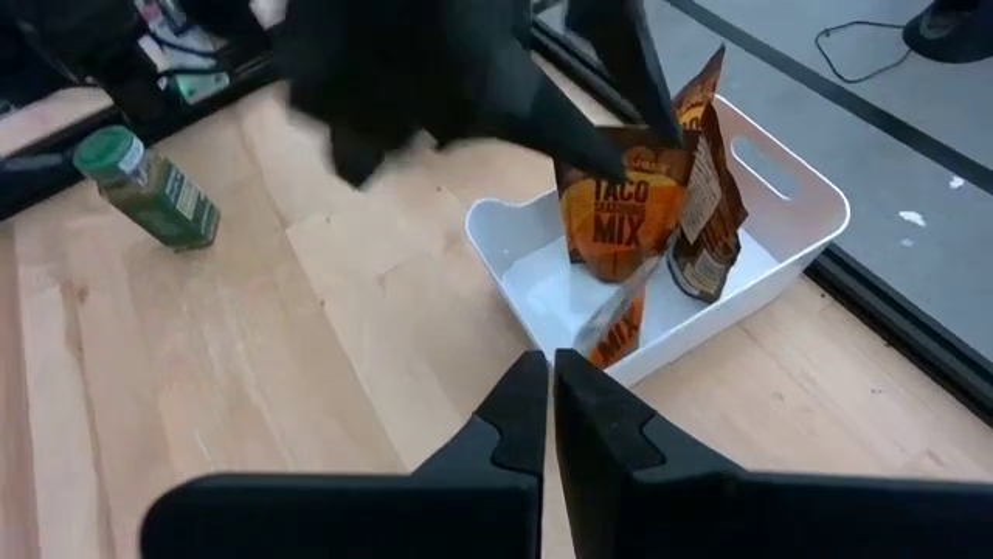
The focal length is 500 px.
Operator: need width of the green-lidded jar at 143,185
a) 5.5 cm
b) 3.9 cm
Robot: a)
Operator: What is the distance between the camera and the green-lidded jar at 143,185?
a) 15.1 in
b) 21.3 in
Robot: a)
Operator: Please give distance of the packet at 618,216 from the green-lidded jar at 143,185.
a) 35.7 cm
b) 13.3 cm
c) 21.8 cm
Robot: a)
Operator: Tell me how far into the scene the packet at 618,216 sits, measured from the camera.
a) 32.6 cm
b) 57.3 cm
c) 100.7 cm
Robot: a)
